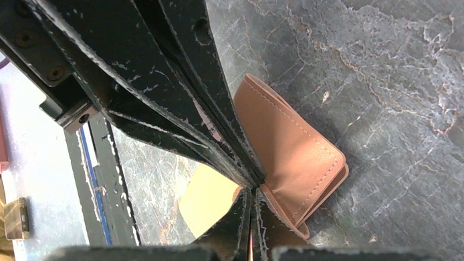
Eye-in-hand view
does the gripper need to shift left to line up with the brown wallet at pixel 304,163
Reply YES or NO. NO
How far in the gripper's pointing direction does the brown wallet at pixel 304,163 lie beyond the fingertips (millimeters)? 6
